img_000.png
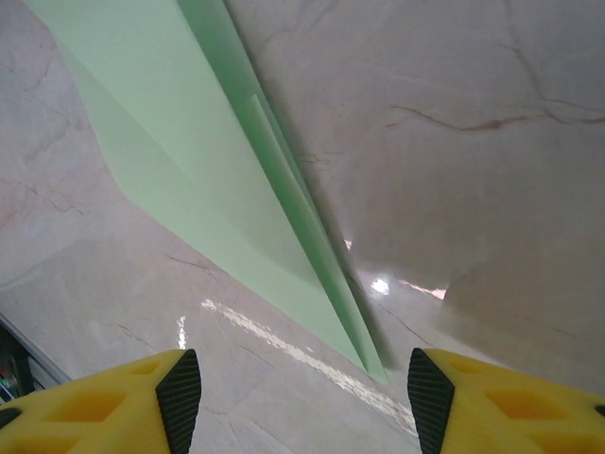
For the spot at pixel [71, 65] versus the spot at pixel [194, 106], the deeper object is the spot at pixel [71, 65].
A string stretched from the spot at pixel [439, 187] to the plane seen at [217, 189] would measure 8 centimetres.
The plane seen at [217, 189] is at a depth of 14 centimetres.
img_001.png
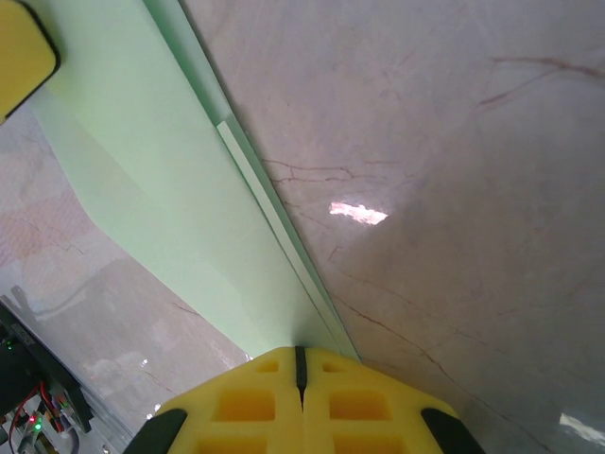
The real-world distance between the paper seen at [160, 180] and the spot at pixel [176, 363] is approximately 9 centimetres.
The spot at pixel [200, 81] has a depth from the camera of 7 centimetres.
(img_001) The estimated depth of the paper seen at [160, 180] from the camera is 10 centimetres.
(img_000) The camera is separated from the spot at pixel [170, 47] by 13 centimetres.
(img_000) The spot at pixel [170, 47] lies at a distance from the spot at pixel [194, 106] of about 2 centimetres.
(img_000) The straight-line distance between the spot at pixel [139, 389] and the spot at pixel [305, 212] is 7 centimetres.
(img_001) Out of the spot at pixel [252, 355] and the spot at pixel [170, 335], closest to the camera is the spot at pixel [252, 355].
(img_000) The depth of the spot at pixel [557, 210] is 8 centimetres.
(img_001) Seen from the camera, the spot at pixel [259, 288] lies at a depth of 9 centimetres.
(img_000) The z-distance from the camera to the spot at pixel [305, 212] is 12 centimetres.
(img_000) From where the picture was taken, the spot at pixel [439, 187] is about 9 centimetres away.
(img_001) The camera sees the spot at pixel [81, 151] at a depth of 12 centimetres.
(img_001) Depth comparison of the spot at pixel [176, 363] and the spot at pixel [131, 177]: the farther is the spot at pixel [176, 363].
